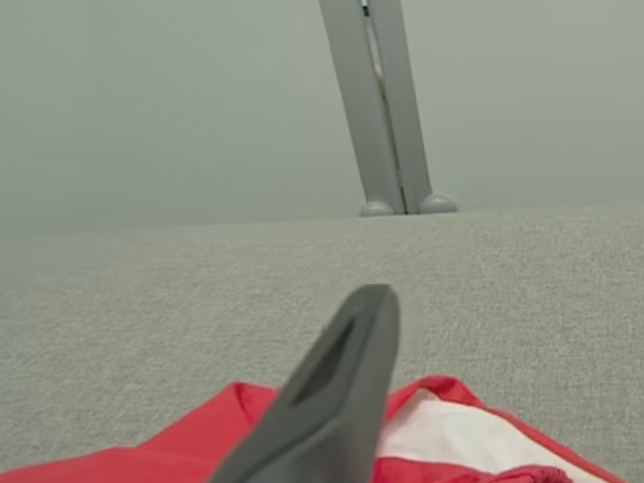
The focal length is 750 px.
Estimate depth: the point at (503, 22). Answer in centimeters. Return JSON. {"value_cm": 69.4}
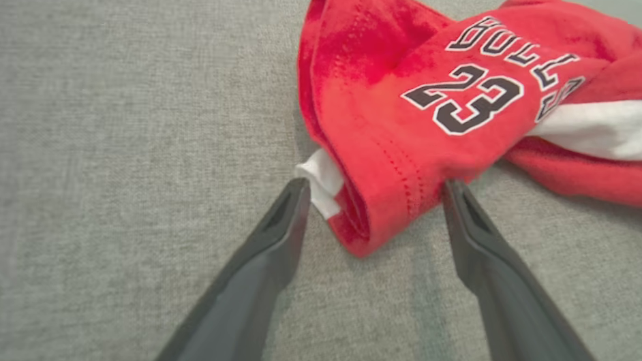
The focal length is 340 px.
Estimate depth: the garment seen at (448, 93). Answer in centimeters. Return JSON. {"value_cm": 11.7}
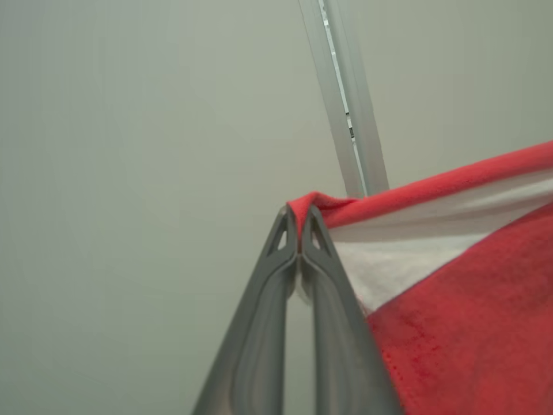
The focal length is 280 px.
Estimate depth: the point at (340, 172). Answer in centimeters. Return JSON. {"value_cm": 44.1}
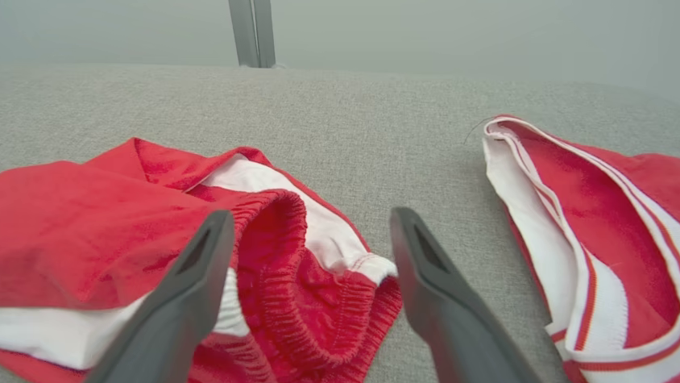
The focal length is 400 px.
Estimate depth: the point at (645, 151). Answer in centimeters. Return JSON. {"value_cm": 32.4}
